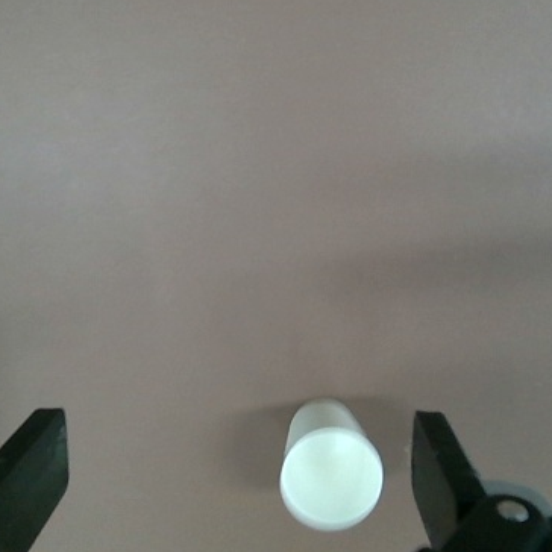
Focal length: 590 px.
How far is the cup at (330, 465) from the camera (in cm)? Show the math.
Actual size ≈ 7.4 cm
Edges: (284, 457), (383, 475)
Apparent size = √((383 - 284)² + (475 - 457)²) = 101 px
Distance from the camera = focal length · actual size / apparent size = 590 · 7.4 / 101 = 43.2 cm
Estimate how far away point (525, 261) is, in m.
0.51
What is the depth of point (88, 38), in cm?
48.7
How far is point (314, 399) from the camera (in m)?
0.52
